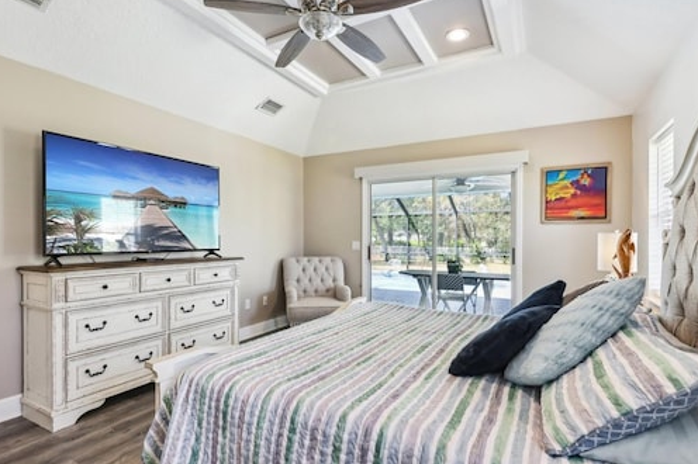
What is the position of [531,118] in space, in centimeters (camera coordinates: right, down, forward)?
(194, -120, 403)

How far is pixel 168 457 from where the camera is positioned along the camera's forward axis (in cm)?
140

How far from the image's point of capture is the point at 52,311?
229 centimetres

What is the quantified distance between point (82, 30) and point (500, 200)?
416cm

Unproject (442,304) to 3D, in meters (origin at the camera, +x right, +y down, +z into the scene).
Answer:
(1.18, 0.93, 4.66)

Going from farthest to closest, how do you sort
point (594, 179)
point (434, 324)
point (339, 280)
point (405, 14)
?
point (339, 280)
point (594, 179)
point (405, 14)
point (434, 324)

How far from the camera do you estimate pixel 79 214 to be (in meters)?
2.74

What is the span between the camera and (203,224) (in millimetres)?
3718

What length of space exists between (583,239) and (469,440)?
11.7 ft

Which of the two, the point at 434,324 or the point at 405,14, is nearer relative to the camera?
the point at 434,324

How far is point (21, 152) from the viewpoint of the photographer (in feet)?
8.42

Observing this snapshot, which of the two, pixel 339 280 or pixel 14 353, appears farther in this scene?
pixel 339 280

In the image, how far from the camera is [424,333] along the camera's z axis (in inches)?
82.5

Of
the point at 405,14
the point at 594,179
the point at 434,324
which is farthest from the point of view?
the point at 594,179

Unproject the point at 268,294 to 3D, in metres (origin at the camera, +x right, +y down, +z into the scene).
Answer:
(-1.06, 0.83, 4.77)

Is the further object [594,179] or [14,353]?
[594,179]

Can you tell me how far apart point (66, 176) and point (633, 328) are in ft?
11.3

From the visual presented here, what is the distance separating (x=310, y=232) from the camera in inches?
212

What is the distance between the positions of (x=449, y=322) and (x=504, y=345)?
3.10ft

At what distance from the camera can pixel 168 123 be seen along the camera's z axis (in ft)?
11.8

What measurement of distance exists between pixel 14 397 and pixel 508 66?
4831 millimetres

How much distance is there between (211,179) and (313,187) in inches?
71.2

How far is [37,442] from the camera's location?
84.7 inches
